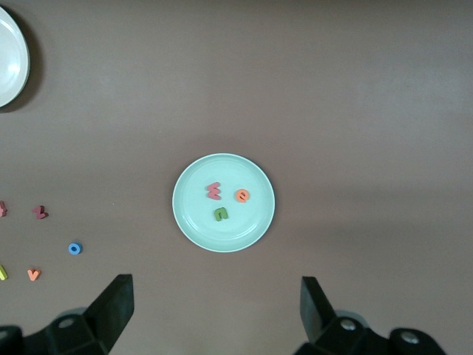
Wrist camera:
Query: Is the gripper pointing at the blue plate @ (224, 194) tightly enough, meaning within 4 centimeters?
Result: yes
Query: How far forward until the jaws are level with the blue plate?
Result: 41.2 centimeters
